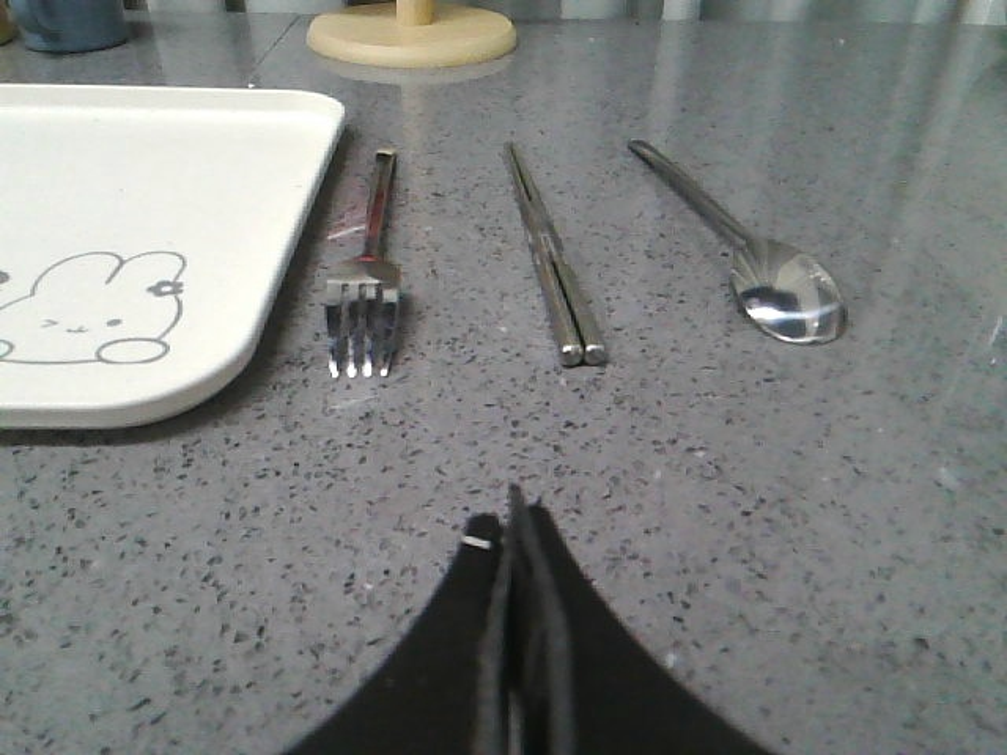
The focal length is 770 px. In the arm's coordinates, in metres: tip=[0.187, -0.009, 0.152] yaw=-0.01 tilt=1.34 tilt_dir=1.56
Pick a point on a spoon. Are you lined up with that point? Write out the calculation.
Spoon: pixel (756, 261)
Where the gripper would land if it went straight down: (525, 741)
Error right in the image ≈ 0.090 m
Error up in the image ≈ 0.179 m
Image right, in the arm's axes = (cos(yaw), sin(yaw)) = (cos(-0.01), sin(-0.01)) = (1.000, -0.010)
Image up, in the arm's axes = (-sin(yaw), cos(yaw)) = (0.010, 1.000)
Move = error right × image right + error up × image up = 0.090 × (1.000, -0.010) + 0.179 × (0.010, 1.000) = (0.092, 0.178) m
New position = tip + move = (0.187, -0.009) + (0.092, 0.178) = (0.279, 0.169) m
Length of the move = √(0.092² + 0.178²) = 0.200 m
Lined up (within 0.02 m)? 0.200 ≥ 0.02, so no
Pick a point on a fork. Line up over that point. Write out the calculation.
Fork: pixel (372, 268)
Where the gripper would land if it went straight down: (525, 741)
Error right in the image ≈ -0.045 m
Error up in the image ≈ 0.148 m
Image right, in the arm's axes = (cos(yaw), sin(yaw)) = (cos(-0.01), sin(-0.01)) = (1.000, -0.010)
Image up, in the arm's axes = (-sin(yaw), cos(yaw)) = (0.010, 1.000)
Move = error right × image right + error up × image up = -0.045 × (1.000, -0.010) + 0.148 × (0.010, 1.000) = (-0.044, 0.148) m
New position = tip + move = (0.187, -0.009) + (-0.044, 0.148) = (0.143, 0.139) m
Length of the move = √((-0.044)² + 0.148²) = 0.154 m
Lined up before moving (within 0.02 m)? 0.154 ≥ 0.02, so no
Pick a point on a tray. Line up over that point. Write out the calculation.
Tray: pixel (142, 238)
Where the gripper would land if it went straight down: (525, 741)
Error right in the image ≈ -0.140 m
Error up in the image ≈ 0.193 m
Image right, in the arm's axes = (cos(yaw), sin(yaw)) = (cos(-0.01), sin(-0.01)) = (1.000, -0.010)
Image up, in the arm's axes = (-sin(yaw), cos(yaw)) = (0.010, 1.000)
Move = error right × image right + error up × image up = -0.140 × (1.000, -0.010) + 0.193 × (0.010, 1.000) = (-0.138, 0.194) m
New position = tip + move = (0.187, -0.009) + (-0.138, 0.194) = (0.049, 0.185) m
Length of the move = √((-0.138)² + 0.194²) = 0.238 m
Lined up before moving (within 0.02 m)? 0.238 ≥ 0.02, so no
